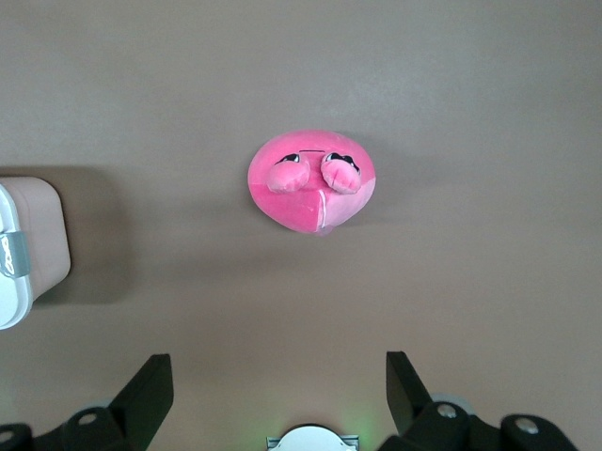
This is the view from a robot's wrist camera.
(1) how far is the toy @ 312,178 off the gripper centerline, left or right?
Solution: Just about 1.0 inches right.
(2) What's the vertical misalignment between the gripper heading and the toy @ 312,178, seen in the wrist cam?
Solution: You need 3.4 inches up.
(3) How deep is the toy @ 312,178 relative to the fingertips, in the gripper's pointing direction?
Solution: Roughly 12.2 inches ahead of the tips.
